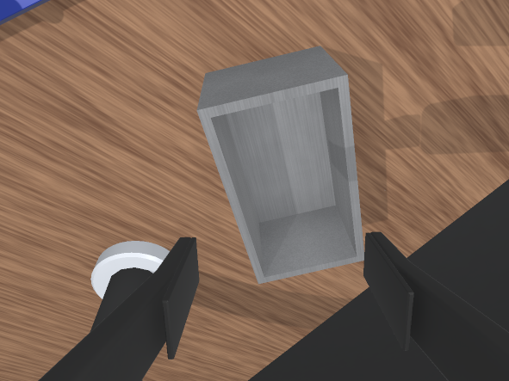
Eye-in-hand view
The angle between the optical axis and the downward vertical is 35 deg.
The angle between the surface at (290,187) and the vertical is 90 deg.
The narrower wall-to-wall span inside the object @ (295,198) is 0.080 meters.
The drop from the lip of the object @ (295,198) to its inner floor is 0.072 meters.
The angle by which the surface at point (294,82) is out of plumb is 0 deg.
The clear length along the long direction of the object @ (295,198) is 0.150 meters.
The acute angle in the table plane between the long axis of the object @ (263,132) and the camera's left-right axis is 76 deg.
